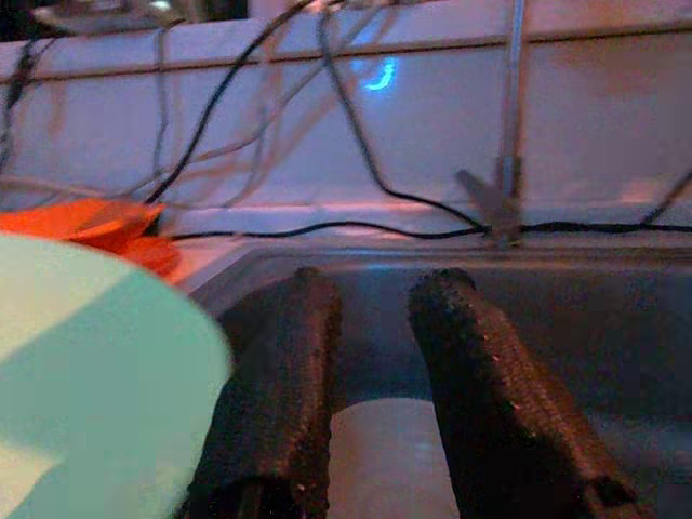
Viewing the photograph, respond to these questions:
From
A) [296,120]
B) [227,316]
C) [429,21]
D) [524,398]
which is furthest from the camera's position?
[296,120]

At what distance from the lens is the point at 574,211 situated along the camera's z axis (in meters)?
0.462

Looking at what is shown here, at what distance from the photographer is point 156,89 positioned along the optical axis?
489 mm

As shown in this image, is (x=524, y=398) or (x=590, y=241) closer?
(x=524, y=398)

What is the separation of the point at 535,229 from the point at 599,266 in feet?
0.298

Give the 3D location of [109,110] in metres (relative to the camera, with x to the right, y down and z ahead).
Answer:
(-0.277, -0.170, 0.508)

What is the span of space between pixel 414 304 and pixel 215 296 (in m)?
0.267

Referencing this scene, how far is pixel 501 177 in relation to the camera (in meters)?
0.419

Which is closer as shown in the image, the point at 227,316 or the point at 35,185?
the point at 227,316

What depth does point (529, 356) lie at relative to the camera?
0.222 ft

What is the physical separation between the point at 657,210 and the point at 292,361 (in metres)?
0.508

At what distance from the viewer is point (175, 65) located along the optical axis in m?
0.470

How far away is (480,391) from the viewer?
6.6 centimetres

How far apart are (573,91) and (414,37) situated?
0.167m

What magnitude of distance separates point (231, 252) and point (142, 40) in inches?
9.84

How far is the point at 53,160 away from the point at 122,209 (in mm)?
198

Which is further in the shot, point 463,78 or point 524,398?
point 463,78

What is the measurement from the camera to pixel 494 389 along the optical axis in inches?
2.51

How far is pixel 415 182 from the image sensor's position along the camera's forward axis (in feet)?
1.571

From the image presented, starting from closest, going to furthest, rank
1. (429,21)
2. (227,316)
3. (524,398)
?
(524,398) → (227,316) → (429,21)

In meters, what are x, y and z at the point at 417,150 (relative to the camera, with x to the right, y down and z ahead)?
(0.080, -0.112, 0.467)

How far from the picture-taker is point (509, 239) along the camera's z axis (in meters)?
0.428

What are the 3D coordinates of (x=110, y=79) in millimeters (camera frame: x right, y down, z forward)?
(-271, -203, 498)
